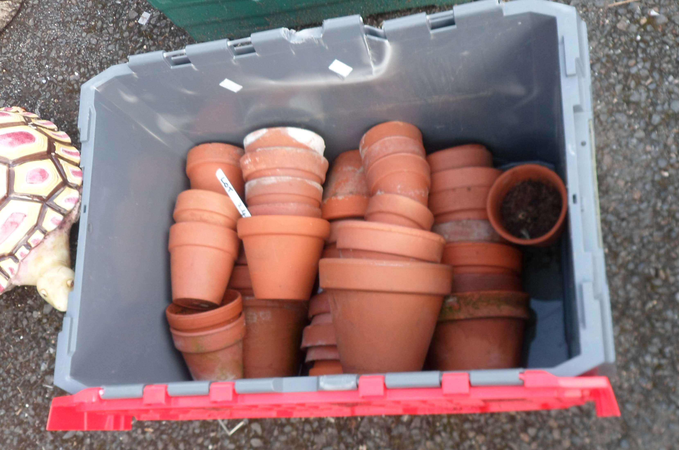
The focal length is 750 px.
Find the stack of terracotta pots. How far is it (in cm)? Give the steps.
Pixel: (387, 260)
Edges: (379, 370), (399, 122)
Size in pixels = √((399 - 379)² + (370 - 122)²) = 249 px
Real size ≈ 27.1 cm
Depth = focal length × real size / size in pixels = 750 × 27.1 / 249 = 81.6 cm
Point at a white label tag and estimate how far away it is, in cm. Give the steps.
Pixel: (232, 193)
Edges: (216, 170), (247, 216)
Size in pixels = √((247 - 216)² + (216 - 170)²) = 55 px
Real size ≈ 7.0 cm
Depth = focal length × real size / size in pixels = 750 × 7.0 / 55 = 95.5 cm
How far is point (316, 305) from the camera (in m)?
0.908
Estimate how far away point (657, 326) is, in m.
0.934
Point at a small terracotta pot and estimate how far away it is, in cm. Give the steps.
Pixel: (383, 311)
Edges: (334, 320), (448, 292)
Size in pixels = √((448 - 334)² + (320 - 292)²) = 117 px
Real size ≈ 12.7 cm
Depth = focal length × real size / size in pixels = 750 × 12.7 / 117 = 81.4 cm
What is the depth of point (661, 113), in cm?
99.5
